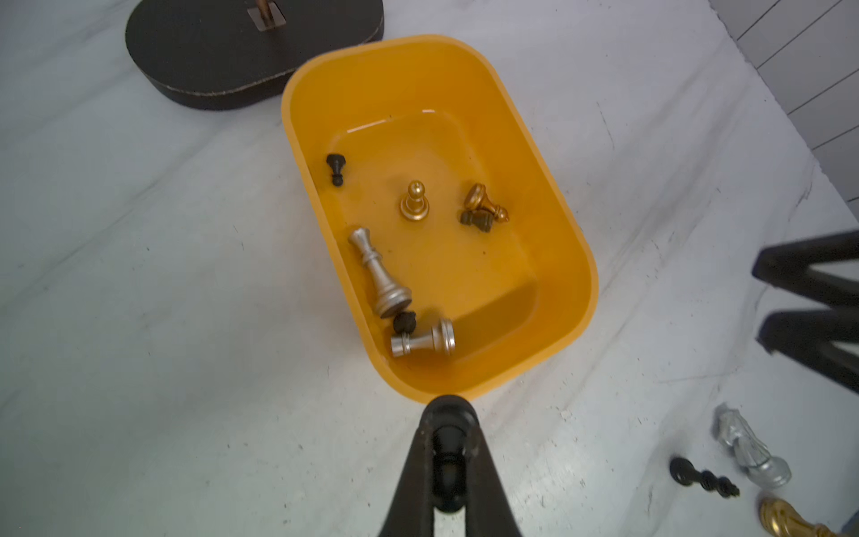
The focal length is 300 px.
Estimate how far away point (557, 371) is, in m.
0.251
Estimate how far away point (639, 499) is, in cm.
23.8
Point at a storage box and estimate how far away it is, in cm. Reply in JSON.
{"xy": [419, 69], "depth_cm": 25.3}
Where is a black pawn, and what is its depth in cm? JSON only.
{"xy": [448, 461], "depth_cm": 8.4}
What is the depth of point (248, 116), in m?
0.257
